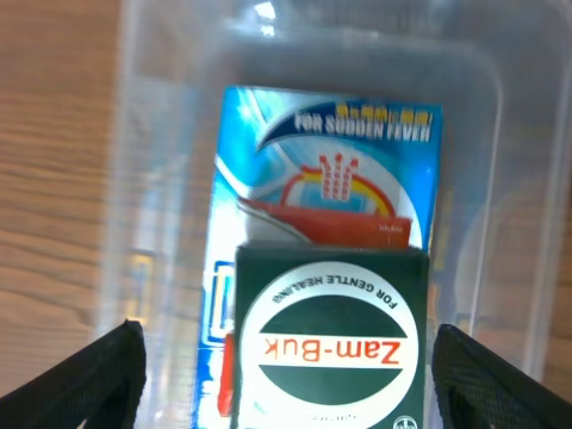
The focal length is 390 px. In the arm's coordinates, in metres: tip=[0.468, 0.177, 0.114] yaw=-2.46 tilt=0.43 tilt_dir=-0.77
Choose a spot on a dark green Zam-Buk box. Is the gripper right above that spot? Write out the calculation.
Dark green Zam-Buk box: pixel (333, 299)
Spot straight below the gripper: (293, 322)
Gap right in the picture ≈ 0.012 m
Gap up in the picture ≈ 0.007 m
Picture right, in the arm's axes = (cos(yaw), sin(yaw)) = (cos(-2.46), sin(-2.46)) = (-0.777, -0.630)
Picture up, in the arm's axes = (-sin(yaw), cos(yaw)) = (0.630, -0.777)
Move = gap right × picture right + gap up × picture up = 0.012 × (-0.777, -0.630) + 0.007 × (0.630, -0.777) = (-0.005, -0.013) m
Target = tip + move = (0.468, 0.177) + (-0.005, -0.013) = (0.463, 0.164) m
Distance to move = √((-0.005)² + (-0.013)²) = 0.014 m
Lined up (within 0.02 m)? 0.014 < 0.02, so yes
